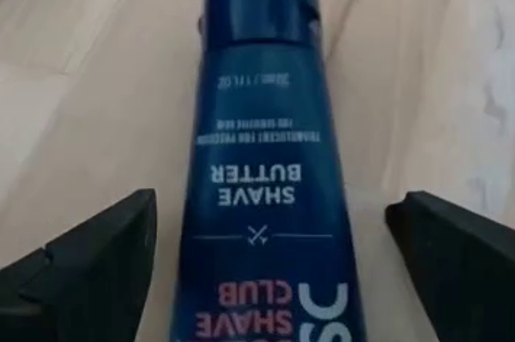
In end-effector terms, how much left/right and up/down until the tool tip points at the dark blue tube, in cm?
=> Left 0.4 cm; down 0.5 cm.
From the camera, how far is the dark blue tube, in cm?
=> 8.4 cm.
